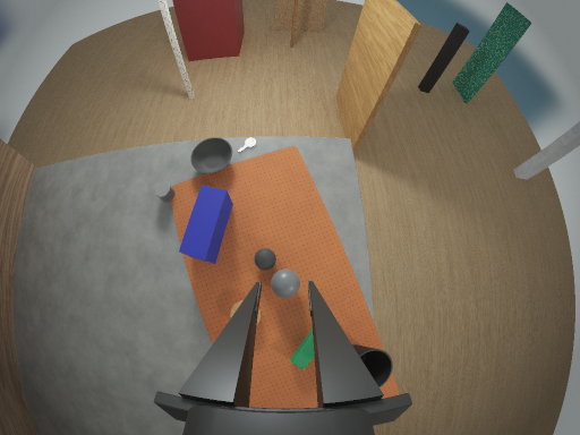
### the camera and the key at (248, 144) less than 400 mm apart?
no

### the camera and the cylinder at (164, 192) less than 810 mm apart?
yes

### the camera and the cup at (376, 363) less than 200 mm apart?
no

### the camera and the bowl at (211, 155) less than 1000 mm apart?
yes

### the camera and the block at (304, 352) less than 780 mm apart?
yes

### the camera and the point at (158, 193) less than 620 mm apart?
yes

